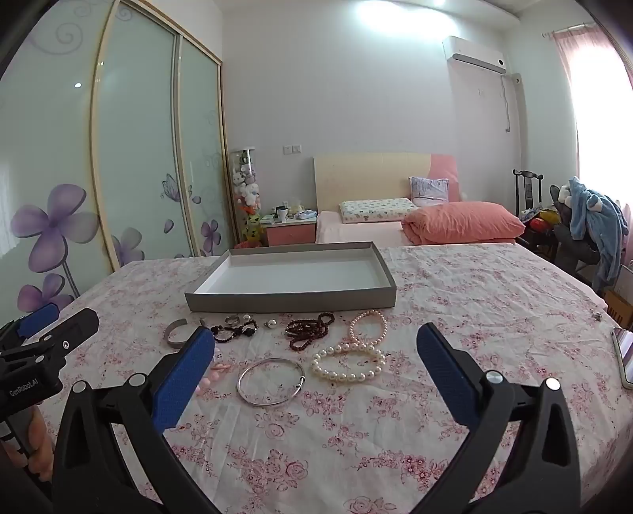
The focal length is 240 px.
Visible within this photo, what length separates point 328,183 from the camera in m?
2.255

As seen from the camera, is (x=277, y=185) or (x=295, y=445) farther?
(x=277, y=185)

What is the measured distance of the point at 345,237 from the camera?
1629 mm

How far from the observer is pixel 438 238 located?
116.2 centimetres

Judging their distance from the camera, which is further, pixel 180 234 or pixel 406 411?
pixel 180 234

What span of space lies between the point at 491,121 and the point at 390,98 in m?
1.292

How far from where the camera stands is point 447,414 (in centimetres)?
16.2

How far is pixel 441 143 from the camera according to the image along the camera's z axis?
2.114m

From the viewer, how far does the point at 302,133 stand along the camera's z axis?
7.095 feet

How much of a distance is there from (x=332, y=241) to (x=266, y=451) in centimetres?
146.1

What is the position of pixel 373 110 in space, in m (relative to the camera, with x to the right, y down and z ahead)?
(0.562, -1.442, 2.049)

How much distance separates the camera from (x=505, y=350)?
21.1 cm

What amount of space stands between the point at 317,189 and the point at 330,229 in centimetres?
63.5

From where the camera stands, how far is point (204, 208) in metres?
1.840

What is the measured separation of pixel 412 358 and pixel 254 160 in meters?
2.322

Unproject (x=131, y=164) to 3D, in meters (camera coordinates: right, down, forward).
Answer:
(-1.018, -0.510, 0.993)

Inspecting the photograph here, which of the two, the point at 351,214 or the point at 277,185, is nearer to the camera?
the point at 351,214
